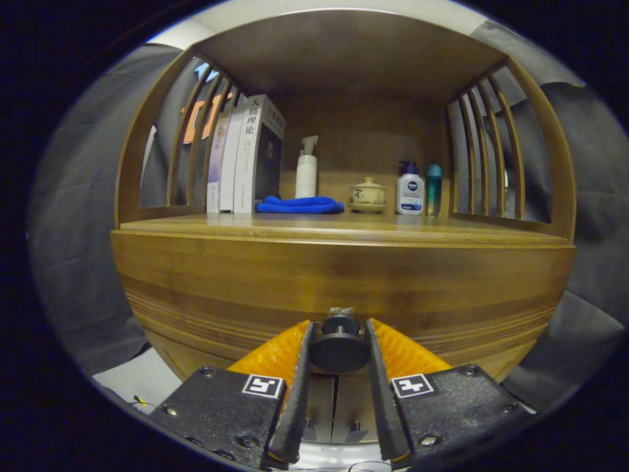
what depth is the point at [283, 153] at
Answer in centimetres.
48.2 centimetres.
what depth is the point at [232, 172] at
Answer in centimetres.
About 35.2 centimetres.
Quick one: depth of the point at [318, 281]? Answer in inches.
It's about 5.4 inches away.
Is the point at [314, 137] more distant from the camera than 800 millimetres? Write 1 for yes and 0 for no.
0
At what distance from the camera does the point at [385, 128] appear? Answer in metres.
Somewhere near 0.444 metres.
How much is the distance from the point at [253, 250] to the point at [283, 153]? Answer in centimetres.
Approximately 42.1 centimetres.
